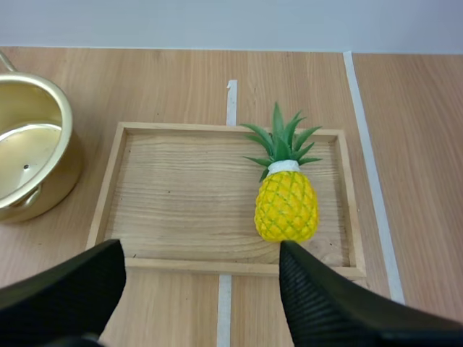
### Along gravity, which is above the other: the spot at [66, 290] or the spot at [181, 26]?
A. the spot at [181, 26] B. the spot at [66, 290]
B.

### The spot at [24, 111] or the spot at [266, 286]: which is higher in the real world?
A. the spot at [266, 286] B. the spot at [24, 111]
B.

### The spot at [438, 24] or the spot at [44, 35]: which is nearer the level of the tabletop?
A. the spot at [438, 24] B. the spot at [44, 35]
B.

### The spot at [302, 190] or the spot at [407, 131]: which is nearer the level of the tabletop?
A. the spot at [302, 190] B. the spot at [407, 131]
B.

